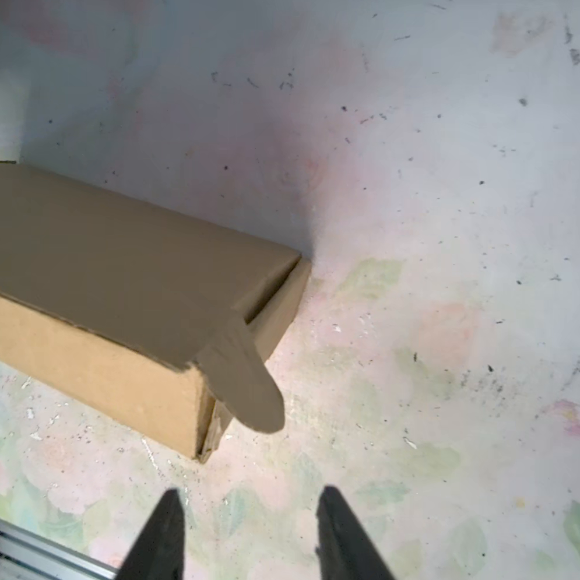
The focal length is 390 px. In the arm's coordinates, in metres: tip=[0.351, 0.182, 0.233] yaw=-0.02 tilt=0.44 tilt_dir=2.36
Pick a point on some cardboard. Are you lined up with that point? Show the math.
Cardboard: at (0, 273)
Going straight down, the gripper lands at: (334, 304)
Gap right in the image: about -0.115 m
Gap up in the image: about 0.044 m
Image right, in the arm's axes = (cos(yaw), sin(yaw)) = (cos(-0.02), sin(-0.02)) = (1.000, -0.020)
Image up, in the arm's axes = (-sin(yaw), cos(yaw)) = (0.020, 1.000)
Move = gap right * image right + gap up * image up = -0.115 * (1.000, -0.020) + 0.044 * (0.020, 1.000) = (-0.114, 0.046) m
Goal = tip + move = (0.351, 0.182) + (-0.114, 0.046) = (0.237, 0.228) m
Distance to move = sqrt((-0.114)^2 + 0.046^2) = 0.123 m
Lined up (within 0.02 m)? 0.123 >= 0.02, so no
